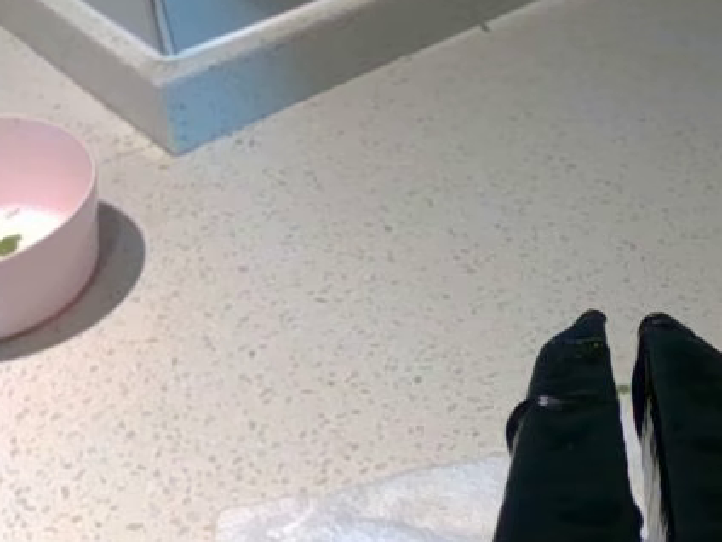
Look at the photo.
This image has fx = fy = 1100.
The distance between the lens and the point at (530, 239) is 0.484 meters.
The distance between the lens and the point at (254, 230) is 0.513 meters.
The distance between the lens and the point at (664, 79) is 0.571 meters.
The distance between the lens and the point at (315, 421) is 0.422 meters.
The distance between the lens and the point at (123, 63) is 0.557 meters.
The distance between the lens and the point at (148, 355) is 0.464 meters.
